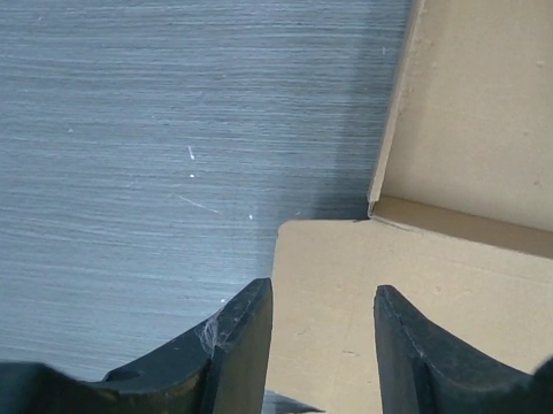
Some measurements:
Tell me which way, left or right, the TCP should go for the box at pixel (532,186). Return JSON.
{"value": "right"}

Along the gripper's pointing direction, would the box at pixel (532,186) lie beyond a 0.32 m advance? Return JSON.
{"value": false}

